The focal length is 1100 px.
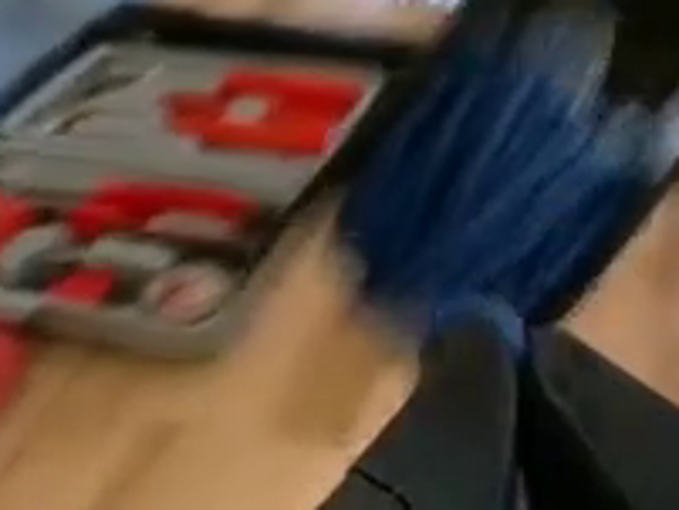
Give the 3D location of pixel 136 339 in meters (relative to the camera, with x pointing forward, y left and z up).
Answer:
(0.502, 0.091, -0.038)

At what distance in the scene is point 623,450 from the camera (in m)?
0.08

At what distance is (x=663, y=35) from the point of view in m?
0.18

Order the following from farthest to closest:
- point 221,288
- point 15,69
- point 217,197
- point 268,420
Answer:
point 15,69, point 217,197, point 221,288, point 268,420

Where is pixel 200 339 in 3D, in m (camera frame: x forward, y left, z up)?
(0.495, 0.061, -0.037)

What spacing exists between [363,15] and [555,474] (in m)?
0.72

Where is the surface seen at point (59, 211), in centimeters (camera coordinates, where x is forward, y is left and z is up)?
(58.1, 14.7, 2.3)

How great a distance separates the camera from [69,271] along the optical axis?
0.54 metres

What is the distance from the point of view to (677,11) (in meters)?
0.18

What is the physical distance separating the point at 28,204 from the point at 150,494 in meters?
0.21

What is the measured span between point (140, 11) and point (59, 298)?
1.089 feet

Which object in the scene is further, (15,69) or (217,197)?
(15,69)

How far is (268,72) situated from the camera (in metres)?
0.70

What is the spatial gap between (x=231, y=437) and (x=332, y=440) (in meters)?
0.04

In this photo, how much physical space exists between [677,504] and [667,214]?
20.94 inches

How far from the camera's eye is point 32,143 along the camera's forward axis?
639 mm

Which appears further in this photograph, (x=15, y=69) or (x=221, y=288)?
(x=15, y=69)

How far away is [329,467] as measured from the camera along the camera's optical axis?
0.45 meters

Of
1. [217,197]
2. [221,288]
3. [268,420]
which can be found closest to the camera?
[268,420]

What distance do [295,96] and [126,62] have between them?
12.8cm

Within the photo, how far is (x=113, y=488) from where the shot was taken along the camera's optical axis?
0.45 metres

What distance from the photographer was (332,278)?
0.55 metres

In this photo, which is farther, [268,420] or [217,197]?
[217,197]
